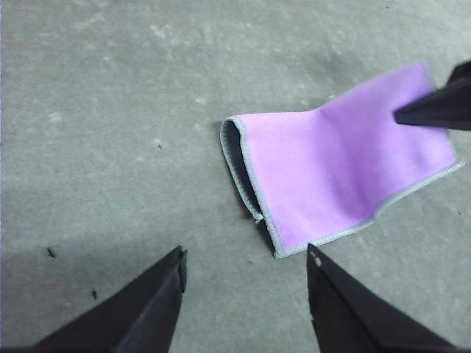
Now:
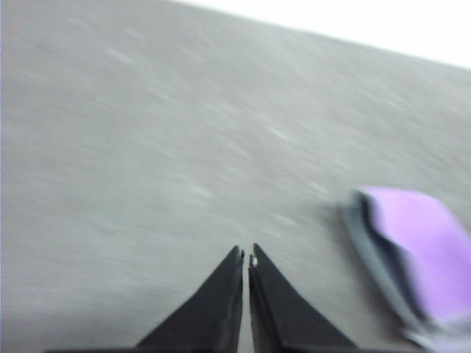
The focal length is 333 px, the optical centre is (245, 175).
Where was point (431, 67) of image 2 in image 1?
out of view
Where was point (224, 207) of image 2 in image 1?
[81, 131]
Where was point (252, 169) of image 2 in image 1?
[118, 79]
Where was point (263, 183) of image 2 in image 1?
[131, 97]
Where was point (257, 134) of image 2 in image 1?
[128, 30]
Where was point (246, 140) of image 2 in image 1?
[112, 39]
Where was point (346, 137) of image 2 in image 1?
[237, 30]
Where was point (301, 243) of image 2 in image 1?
[169, 164]
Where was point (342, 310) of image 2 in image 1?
[202, 225]
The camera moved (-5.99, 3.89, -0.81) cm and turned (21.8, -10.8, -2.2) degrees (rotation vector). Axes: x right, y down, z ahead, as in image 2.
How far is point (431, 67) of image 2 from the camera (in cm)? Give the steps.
Same point in image 1: out of view, so can't triangulate
Estimated depth ≈ 81.3 cm
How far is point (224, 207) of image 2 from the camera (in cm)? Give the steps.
Same point in image 1: (81, 131)
Lens distortion: small
With the camera's turn undone = (81, 131) rotated by (-21.8, 10.8, 2.2) degrees = (151, 254)
Parallax in x = 151 - 224 = -73 px
Pixels from centre = 151 - 245 = -94 px
Depth = (focal length × move right - pixels from centre × move ahead) / parallax = (333 × (-5.99) - (-94) × (-0.81)) / (-73) = (-1994.67 - 76.14) / (-73) = -2070.81 / (-73) = 28.4 cm
